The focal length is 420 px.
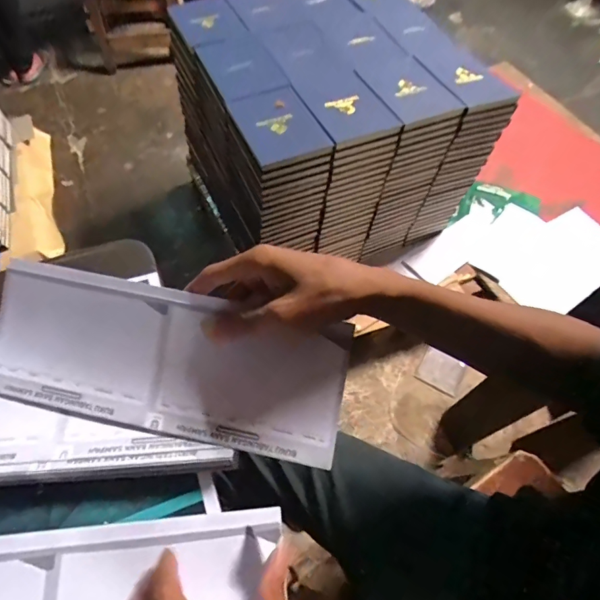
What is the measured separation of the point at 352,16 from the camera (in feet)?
3.484

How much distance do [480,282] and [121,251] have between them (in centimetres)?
107.0

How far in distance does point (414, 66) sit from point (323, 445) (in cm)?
90.9

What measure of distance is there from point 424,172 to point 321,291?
32.51 inches

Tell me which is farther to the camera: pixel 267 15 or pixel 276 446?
pixel 267 15

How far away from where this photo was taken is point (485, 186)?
143.1cm

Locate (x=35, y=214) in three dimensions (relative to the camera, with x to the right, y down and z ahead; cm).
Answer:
(-84.3, -27.4, 132.4)

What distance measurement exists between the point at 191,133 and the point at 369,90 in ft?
2.023

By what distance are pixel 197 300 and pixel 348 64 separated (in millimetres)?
782

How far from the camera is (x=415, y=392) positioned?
3.894 feet

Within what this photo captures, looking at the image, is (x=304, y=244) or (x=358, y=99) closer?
(x=358, y=99)

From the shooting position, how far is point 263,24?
103.2 cm

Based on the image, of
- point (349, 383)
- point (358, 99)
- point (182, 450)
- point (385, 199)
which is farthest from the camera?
point (349, 383)

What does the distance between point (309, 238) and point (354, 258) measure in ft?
0.676

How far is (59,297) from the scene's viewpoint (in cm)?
37.2

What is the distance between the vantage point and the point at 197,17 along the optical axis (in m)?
1.030

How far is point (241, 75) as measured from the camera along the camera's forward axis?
891 mm

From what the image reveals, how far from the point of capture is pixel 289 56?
94.5 centimetres

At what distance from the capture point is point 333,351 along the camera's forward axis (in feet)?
1.118

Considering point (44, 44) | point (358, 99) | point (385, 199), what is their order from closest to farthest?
point (358, 99)
point (385, 199)
point (44, 44)

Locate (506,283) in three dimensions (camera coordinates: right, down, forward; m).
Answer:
(0.705, -0.057, 1.470)

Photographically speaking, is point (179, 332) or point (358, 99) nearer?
point (179, 332)

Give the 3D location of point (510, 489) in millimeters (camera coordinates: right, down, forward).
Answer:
(259, 234, 540)
